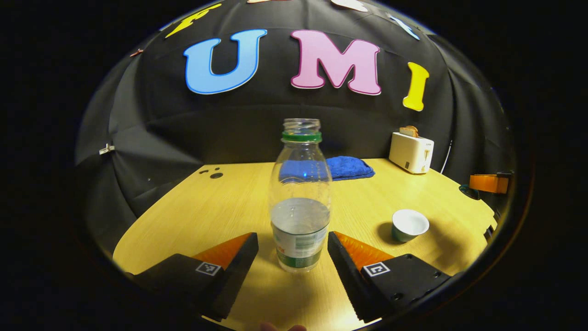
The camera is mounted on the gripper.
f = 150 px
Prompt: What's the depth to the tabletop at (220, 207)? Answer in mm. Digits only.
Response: 331

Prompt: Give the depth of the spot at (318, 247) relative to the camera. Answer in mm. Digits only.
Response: 140

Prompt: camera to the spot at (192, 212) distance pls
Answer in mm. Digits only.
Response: 297

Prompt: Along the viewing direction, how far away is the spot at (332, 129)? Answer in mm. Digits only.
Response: 519

